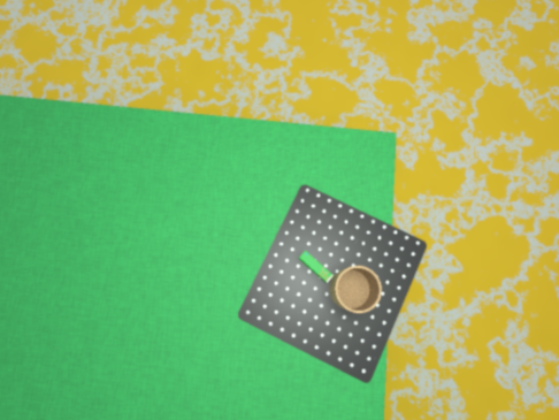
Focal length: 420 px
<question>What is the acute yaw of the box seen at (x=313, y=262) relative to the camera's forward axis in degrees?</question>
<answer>Around 53 degrees</answer>
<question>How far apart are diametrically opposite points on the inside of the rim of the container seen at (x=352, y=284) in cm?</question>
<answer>Around 8.5cm</answer>
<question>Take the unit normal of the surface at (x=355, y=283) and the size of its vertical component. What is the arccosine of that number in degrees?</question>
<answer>Around 0 degrees</answer>
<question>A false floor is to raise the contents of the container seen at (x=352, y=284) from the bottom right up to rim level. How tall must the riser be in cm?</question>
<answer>Around 8.8cm</answer>
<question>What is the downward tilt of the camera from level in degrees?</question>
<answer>Around 80 degrees</answer>
